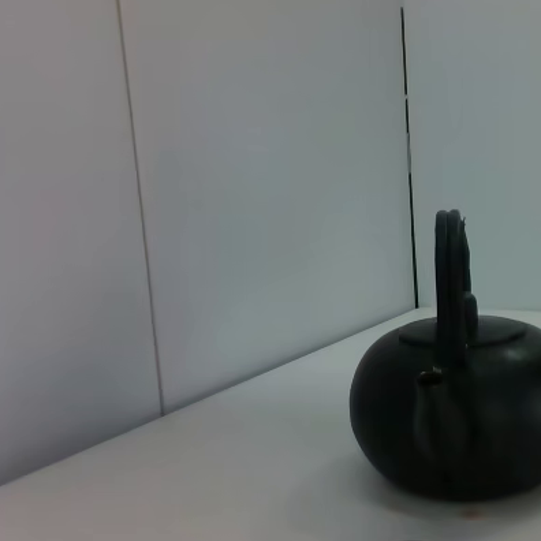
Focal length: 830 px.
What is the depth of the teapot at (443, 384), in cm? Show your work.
Physical size: about 11.6 cm
Edges: (361, 449), (523, 323)
Size in pixels = sqrt((523 - 361)^2 + (449 - 323)^2) = 205 px
Depth = focal length * physical size / size in pixels = 830 * 11.6 / 205 = 47.0 cm
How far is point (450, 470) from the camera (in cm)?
43.5
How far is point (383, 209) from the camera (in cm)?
90.3
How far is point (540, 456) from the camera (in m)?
0.441
